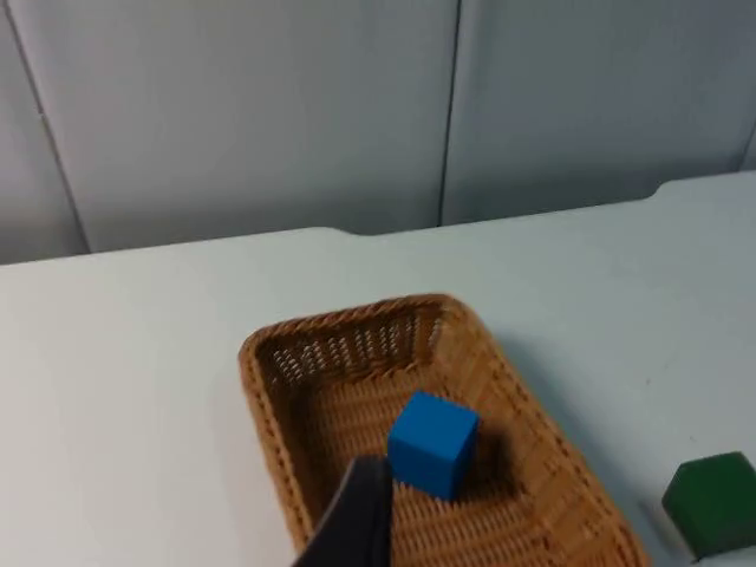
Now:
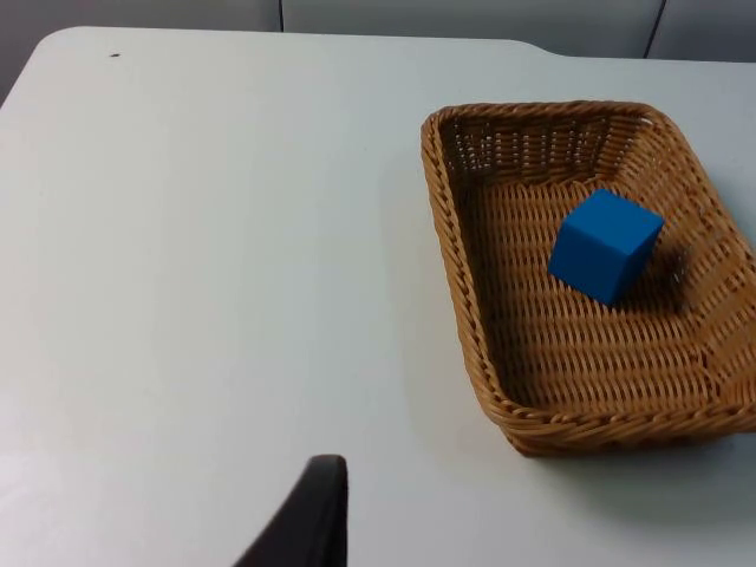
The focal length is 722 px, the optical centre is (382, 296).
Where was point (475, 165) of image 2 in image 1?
[300, 374]
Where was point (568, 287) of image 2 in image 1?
[410, 487]
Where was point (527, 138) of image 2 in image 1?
[344, 341]
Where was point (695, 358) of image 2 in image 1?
[536, 542]
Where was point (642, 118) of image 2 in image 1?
[442, 308]
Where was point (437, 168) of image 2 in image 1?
[260, 399]
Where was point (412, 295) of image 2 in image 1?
[258, 535]
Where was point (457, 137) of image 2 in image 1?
[276, 354]
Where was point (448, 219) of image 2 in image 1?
[278, 456]
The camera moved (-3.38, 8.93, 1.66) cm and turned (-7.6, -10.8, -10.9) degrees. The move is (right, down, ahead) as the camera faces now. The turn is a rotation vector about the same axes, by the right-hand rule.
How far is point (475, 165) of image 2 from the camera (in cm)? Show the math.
Match in image 1: (300, 374)
Lens distortion: small
Corrected for the turn = (300, 374) rotated by (7.6, 10.8, 10.9) degrees = (432, 274)
Shift in y = 274 − 165 = 109 px
Pixels from centre = 274 − 296 = -22 px
Depth = (focal length × move down − pixels from centre × move ahead) / shift = (722 × 8.93 − (-22) × 1.66) / 109 = (6447.46 − (-36.52)) / 109 = 6483.98 / 109 = 59.5 cm
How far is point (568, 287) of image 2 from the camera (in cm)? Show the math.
Match in image 1: (410, 487)
Lens distortion: small
Corrected for the turn = (410, 487) rotated by (7.6, 10.8, 10.9) degrees = (518, 405)
Shift in y = 405 − 287 = 118 px
Pixels from centre = 405 − 296 = 109 px
Depth = (focal length × move down − pixels from centre × move ahead) / shift = (722 × 8.93 − 109 × 1.66) / 118 = (6447.46 − 180.94) / 118 = 6266.52 / 118 = 53.1 cm
